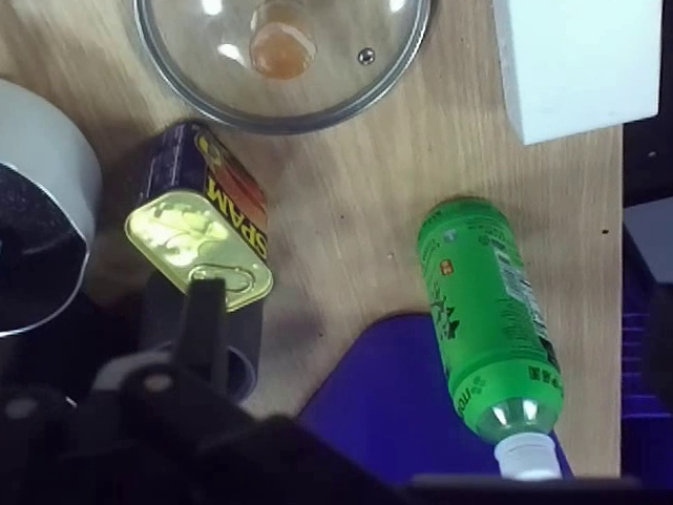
In three-dimensional space, how far apart are pixel (x=233, y=3) and pixel (x=660, y=129)?
a. 33.4 cm b. 17.6 cm c. 121.3 cm d. 63.7 cm
Answer: c.
From this vantage point, how far off is pixel (x=660, y=129)?
a. 303.3 cm b. 144.5 cm
Answer: b.
Can you tell how far pixel (x=331, y=17) is from the camera?
a. 43.8 cm b. 22.2 cm
Answer: a.
camera to pixel (x=233, y=3) distance pls
a. 115.9 cm b. 42.8 cm c. 70.4 cm
Answer: b.
How far is pixel (x=288, y=208) from me, looking through this camera?
a. 241.1 cm b. 53.8 cm c. 113.9 cm d. 25.4 cm
Answer: b.
